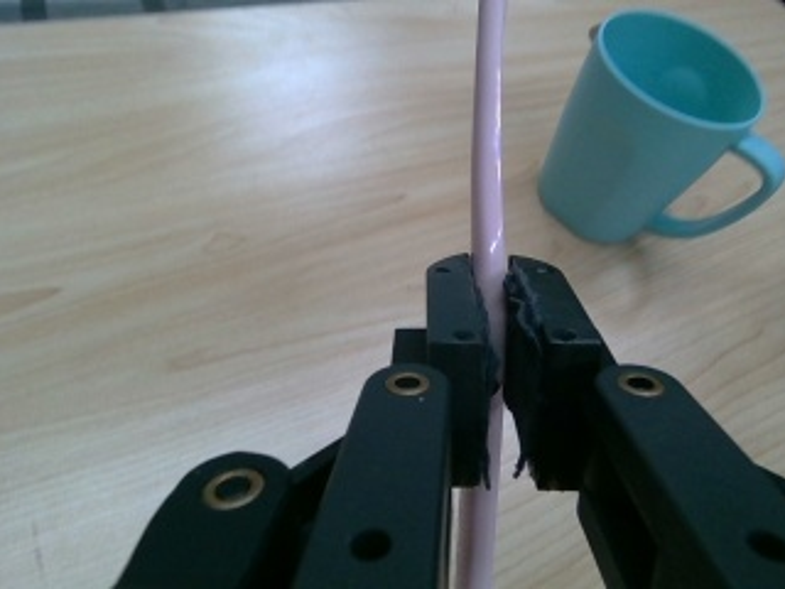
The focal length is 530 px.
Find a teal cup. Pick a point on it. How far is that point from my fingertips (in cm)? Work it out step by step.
Where the fingertips would meet: at (485, 325), depth ≈ 11.2 cm
Teal cup: at (651, 141), depth ≈ 24.5 cm
Ahead = object depth - fingertip depth = 24.5 - 11.2 = 13.3 cm
Right of the fingertips ≈ 9.0 cm
Down from the fingertips ≈ -7.7 cm
Distance = sqrt(ahead^2 + right^2 + down^2) = sqrt(13.3^2 + 9.0^2 + (-7.7)^2) = 17.8 cm
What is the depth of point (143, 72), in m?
0.31
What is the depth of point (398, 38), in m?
0.38
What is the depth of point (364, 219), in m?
0.29
